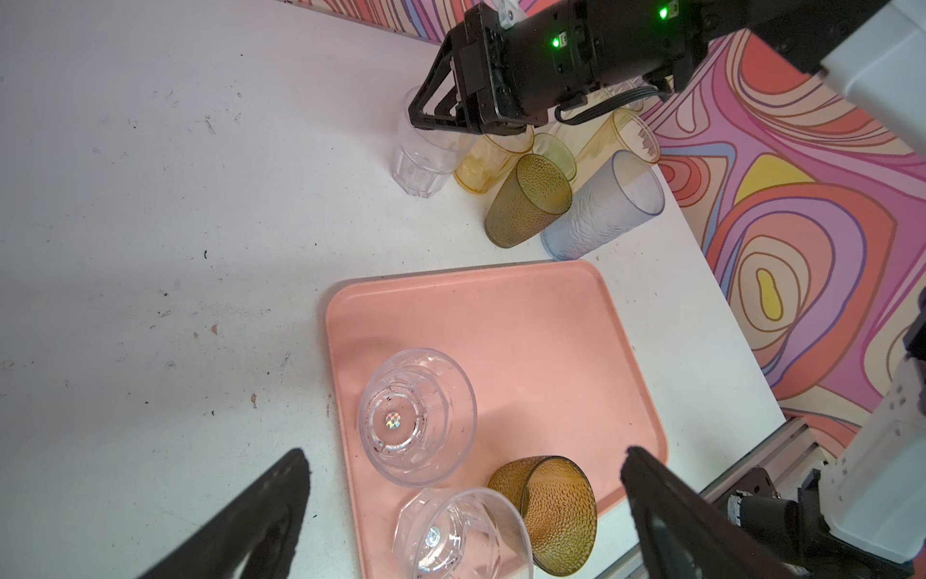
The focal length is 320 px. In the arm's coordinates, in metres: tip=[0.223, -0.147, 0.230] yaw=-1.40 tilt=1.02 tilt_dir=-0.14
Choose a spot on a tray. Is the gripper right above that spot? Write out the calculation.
Tray: pixel (528, 326)
Going straight down, the gripper lands at: (350, 464)
Error right in the picture ≈ 0.189 m
Error up in the picture ≈ 0.139 m
Picture right, in the arm's axes = (cos(yaw), sin(yaw)) = (cos(-1.40), sin(-1.40)) = (0.170, -0.985)
Picture up, in the arm's axes = (-sin(yaw), cos(yaw)) = (0.985, 0.170)
Move = error right × picture right + error up × picture up = 0.189 × (0.170, -0.985) + 0.139 × (0.985, 0.170) = (0.169, -0.163) m
Target = tip + move = (0.223, -0.147) + (0.169, -0.163) = (0.392, -0.310) m
Distance to move = √(0.169² + (-0.163)²) = 0.235 m
Lined up (within 0.02 m)? 0.235 ≥ 0.02, so no
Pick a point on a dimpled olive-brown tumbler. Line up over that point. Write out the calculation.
Dimpled olive-brown tumbler: pixel (532, 201)
Going straight down, the gripper lands at: (350, 464)
Error right in the picture ≈ 0.135 m
Error up in the picture ≈ 0.229 m
Picture right, in the arm's axes = (cos(yaw), sin(yaw)) = (cos(-1.40), sin(-1.40)) = (0.170, -0.985)
Picture up, in the arm's axes = (-sin(yaw), cos(yaw)) = (0.985, 0.170)
Move = error right × picture right + error up × picture up = 0.135 × (0.170, -0.985) + 0.229 × (0.985, 0.170) = (0.249, -0.094) m
Target = tip + move = (0.223, -0.147) + (0.249, -0.094) = (0.472, -0.241) m
Distance to move = √(0.249² + (-0.094)²) = 0.266 m
Already lined up (within 0.02 m)? 0.266 ≥ 0.02, so no
